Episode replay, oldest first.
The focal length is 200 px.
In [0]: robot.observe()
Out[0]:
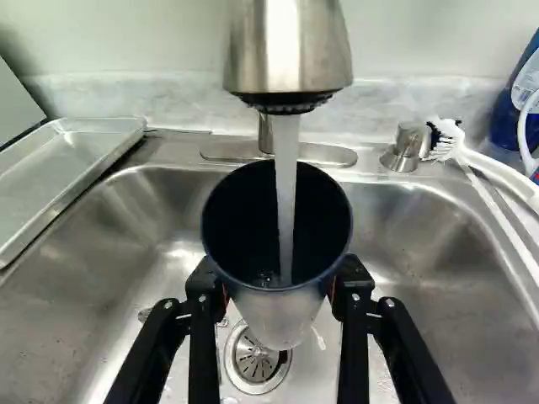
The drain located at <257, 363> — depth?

Roughly 32.8 cm.

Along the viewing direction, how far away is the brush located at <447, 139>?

Roughly 28.1 cm.

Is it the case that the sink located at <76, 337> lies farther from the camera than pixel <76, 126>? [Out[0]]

No.

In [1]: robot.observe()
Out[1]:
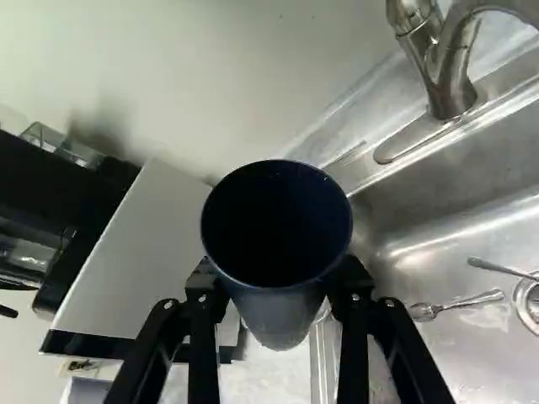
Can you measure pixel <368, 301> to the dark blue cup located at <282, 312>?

Roughly 5.8 cm.

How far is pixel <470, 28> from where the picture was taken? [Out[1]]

Roughly 16.2 cm.

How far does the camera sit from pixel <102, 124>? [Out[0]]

Roughly 39.9 cm.

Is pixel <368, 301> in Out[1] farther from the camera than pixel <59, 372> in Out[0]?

No.

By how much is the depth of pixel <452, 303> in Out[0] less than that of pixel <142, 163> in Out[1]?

30.1 cm.

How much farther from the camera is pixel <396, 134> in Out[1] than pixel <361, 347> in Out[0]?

27.0 cm.

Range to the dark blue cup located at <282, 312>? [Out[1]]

Roughly 10.4 cm.

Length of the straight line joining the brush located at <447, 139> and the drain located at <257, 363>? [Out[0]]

Roughly 44.9 cm.

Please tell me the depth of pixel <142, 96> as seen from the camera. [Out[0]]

Roughly 37.7 cm.

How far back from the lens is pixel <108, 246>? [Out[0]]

Roughly 33.9 cm.

